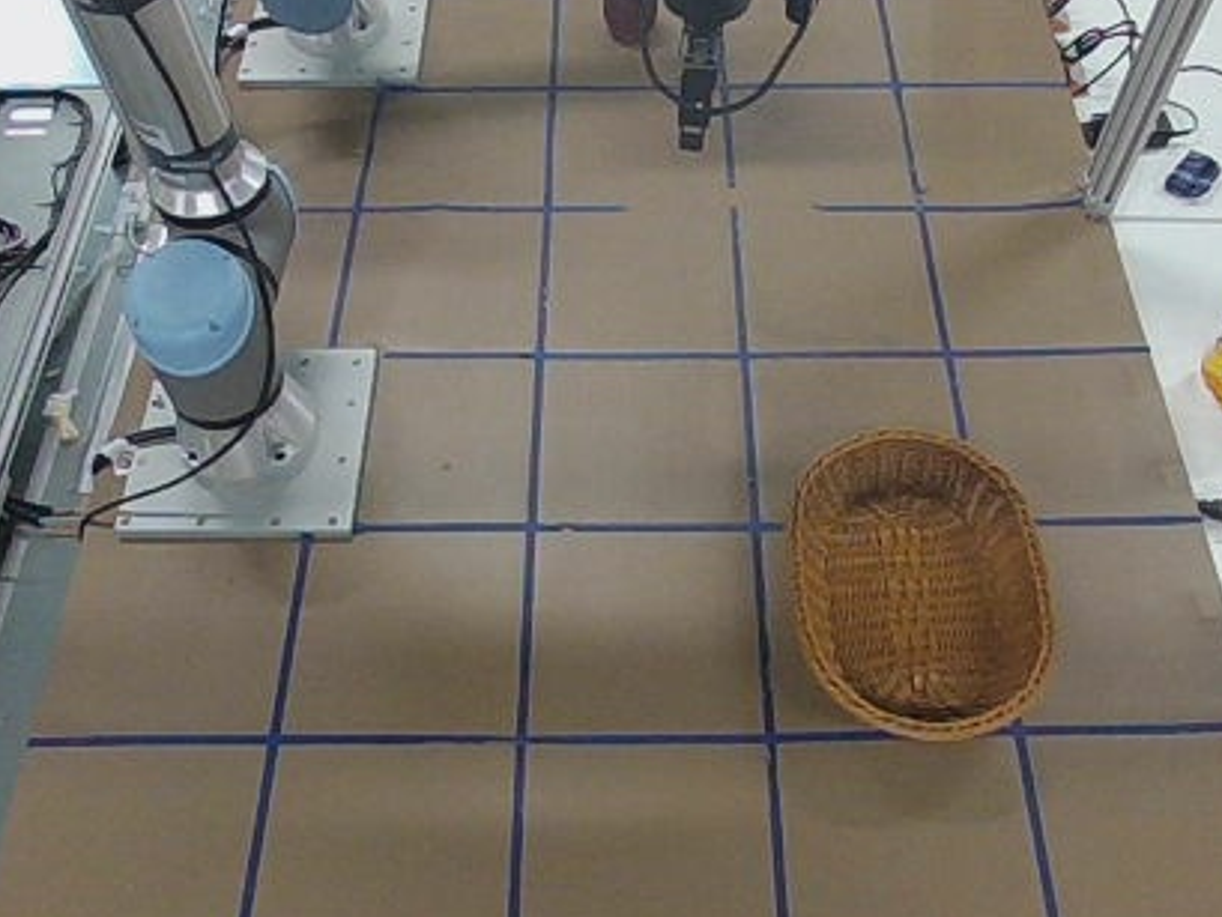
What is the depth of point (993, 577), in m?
1.113
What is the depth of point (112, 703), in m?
1.084
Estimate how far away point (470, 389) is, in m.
1.273
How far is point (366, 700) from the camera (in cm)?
108.5
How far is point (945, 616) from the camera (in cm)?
110.3
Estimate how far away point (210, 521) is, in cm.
117.7
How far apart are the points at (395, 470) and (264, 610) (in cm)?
21.2
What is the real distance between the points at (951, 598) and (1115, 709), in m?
0.188
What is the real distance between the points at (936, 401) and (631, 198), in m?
0.488
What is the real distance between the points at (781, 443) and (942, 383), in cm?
21.2
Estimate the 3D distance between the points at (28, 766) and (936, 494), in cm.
95.4
